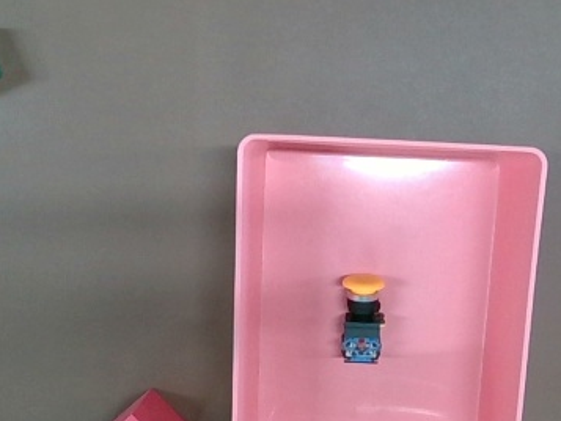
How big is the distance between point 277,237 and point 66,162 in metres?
0.212

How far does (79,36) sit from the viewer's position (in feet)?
1.896

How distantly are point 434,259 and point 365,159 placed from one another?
0.116 metres

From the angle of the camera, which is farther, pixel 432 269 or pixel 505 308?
pixel 432 269

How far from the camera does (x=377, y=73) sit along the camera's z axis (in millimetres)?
555

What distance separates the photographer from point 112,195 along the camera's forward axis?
593mm

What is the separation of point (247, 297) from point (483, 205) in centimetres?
23.4

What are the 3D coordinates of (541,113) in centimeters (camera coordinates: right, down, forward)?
(24.1, -8.9, 54.5)

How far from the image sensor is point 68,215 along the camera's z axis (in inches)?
23.60

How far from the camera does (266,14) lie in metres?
0.559

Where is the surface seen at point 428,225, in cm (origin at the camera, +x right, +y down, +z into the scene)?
(14.0, 1.4, 56.5)

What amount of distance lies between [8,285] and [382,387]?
380 mm

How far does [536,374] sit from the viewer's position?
0.574 metres

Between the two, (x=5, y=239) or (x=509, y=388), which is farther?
(x=5, y=239)

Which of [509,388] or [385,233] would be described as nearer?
[509,388]

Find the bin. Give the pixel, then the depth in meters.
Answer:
(522, 303), 0.478 meters

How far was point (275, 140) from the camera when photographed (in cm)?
48.9

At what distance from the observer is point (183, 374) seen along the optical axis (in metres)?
0.608
